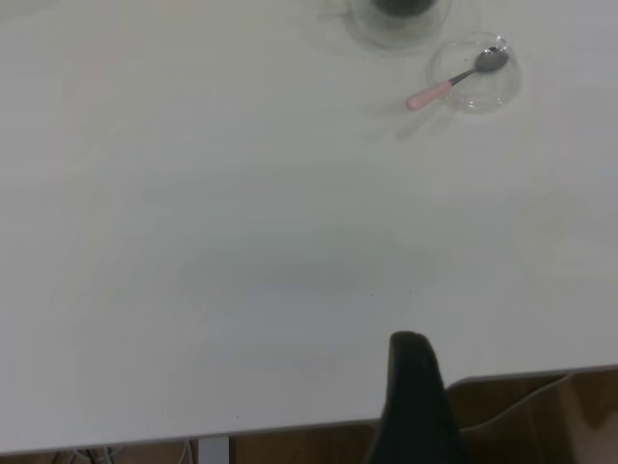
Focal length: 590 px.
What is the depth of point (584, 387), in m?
1.27
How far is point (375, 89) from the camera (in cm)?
57.9
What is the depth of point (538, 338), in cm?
47.0
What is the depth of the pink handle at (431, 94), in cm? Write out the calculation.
Actual span ≈ 4.8 cm
Edges: (407, 107), (451, 84)
Span in pixels = sqrt((451 - 407)^2 + (107 - 84)^2) = 50 px
Depth = focal length * actual span / span in pixels = 590 * 4.8 / 50 = 56.6 cm
